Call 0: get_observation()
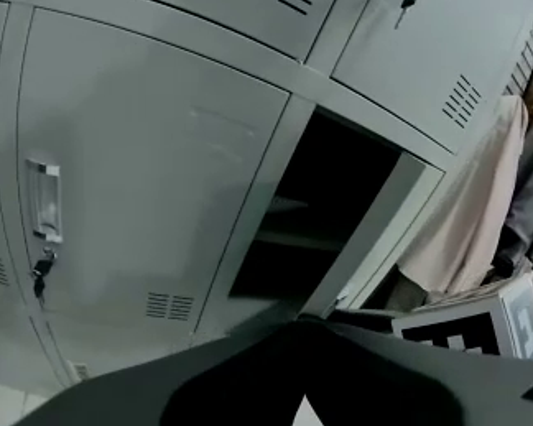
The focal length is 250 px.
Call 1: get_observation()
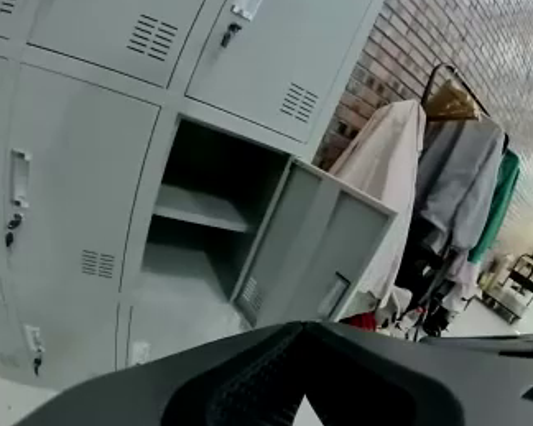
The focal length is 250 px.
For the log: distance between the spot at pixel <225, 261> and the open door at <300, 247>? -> 14.2 in
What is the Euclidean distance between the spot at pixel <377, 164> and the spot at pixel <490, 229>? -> 33.3 in
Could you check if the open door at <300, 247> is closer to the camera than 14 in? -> no
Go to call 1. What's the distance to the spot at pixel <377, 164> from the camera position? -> 31.6 in
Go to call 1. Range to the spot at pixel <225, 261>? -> 31.3 in
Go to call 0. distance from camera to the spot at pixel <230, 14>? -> 7.2 in
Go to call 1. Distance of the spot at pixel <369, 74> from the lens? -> 36.1 in
